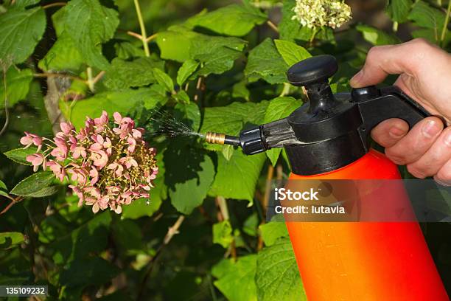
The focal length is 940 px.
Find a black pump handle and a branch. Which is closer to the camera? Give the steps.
Black pump handle: pixel (386, 106), depth ≈ 81.6 cm
Branch: pixel (159, 251), depth ≈ 120.8 cm
Depths: 81.6 < 120.8
Answer: black pump handle
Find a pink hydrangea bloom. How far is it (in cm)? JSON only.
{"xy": [99, 161], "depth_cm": 82.4}
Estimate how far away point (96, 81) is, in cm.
116.3
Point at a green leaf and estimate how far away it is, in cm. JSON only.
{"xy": [112, 104], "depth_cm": 105.0}
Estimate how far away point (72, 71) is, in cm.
113.5
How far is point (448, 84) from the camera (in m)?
0.853
